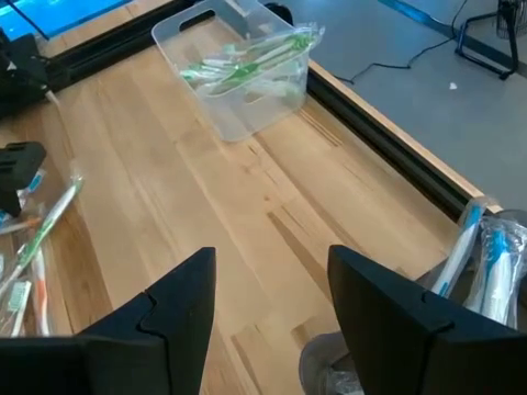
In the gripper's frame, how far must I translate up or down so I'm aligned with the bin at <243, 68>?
0.052m up
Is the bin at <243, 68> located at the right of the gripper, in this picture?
No
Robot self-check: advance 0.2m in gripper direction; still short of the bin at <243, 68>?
Yes
